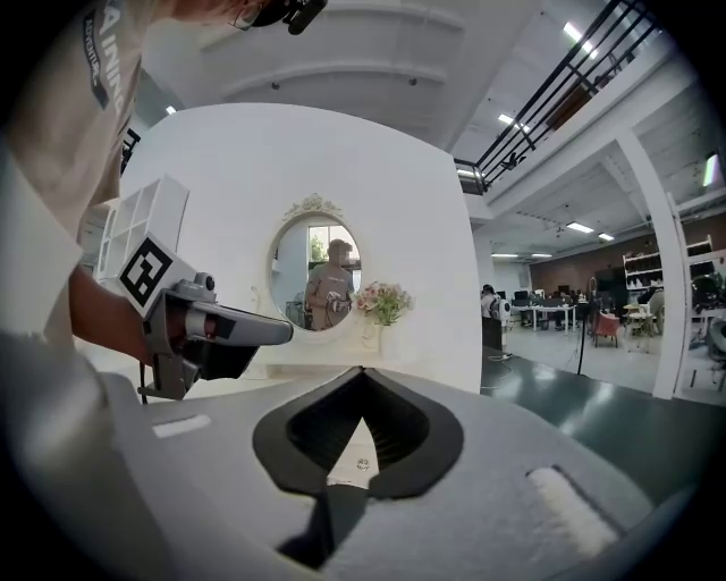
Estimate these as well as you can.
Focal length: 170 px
distance camera the point at x=478, y=167
[1] 260.1 centimeters
[2] 513.2 centimeters
[3] 131.8 centimeters
[4] 1012.7 centimeters
=> [1] 260.1 centimeters
distance camera the point at x=407, y=350
[1] 350.0 centimeters
[2] 35.9 centimeters
[3] 76.7 centimeters
[4] 163.8 centimeters
=> [3] 76.7 centimeters
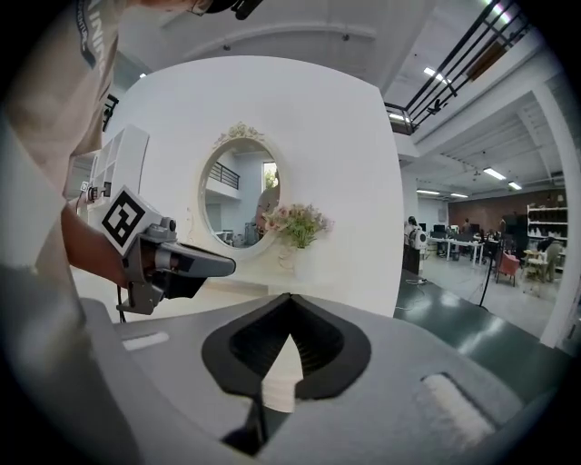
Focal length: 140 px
distance camera the point at x=190, y=121
[1] 460.1 centimeters
[2] 239.3 centimeters
[3] 64.7 centimeters
[4] 124.4 centimeters
=> [3] 64.7 centimeters
distance camera the point at x=394, y=221
[1] 62.0 centimeters
[2] 34.6 centimeters
=> [1] 62.0 centimeters
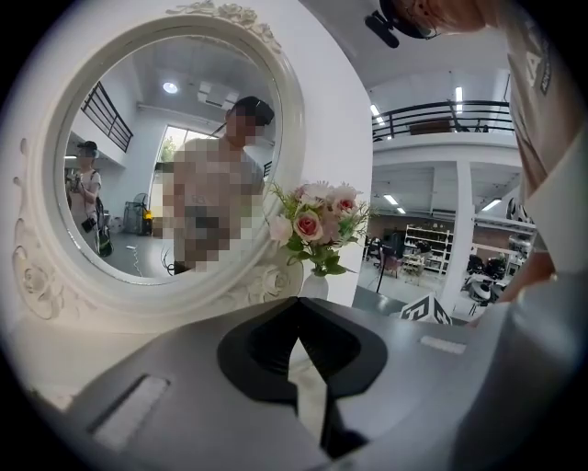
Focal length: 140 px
distance camera the point at x=288, y=169
[1] 27.1 centimeters
[2] 14.6 centimeters
=> [1] 27.1 centimeters
distance camera the point at x=283, y=127
[1] 26.6 centimeters
[2] 17.7 centimeters
=> [1] 26.6 centimeters
